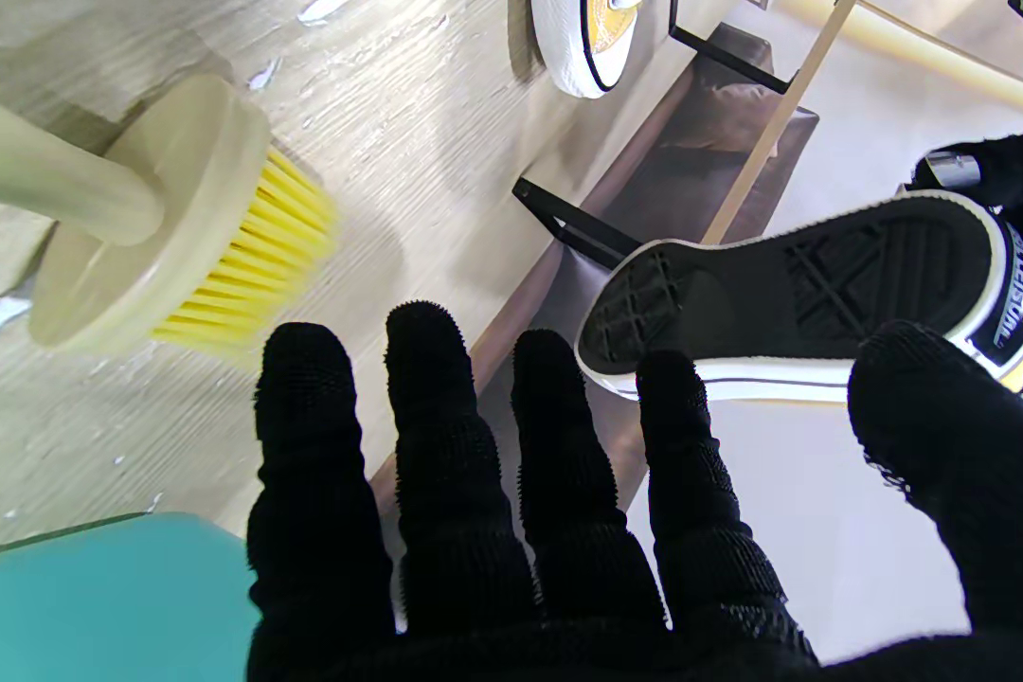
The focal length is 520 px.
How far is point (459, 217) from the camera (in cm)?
37.1
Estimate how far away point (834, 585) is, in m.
0.489
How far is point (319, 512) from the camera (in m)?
0.085
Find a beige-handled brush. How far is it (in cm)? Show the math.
Pixel: (193, 238)
Opposite edges: (145, 112), (145, 338)
Apparent size = 338 - 112 = 226 px
Real size ≈ 6.3 cm
Distance from the camera = focal length * real size / apparent size = 520 * 6.3 / 226 = 14.5 cm
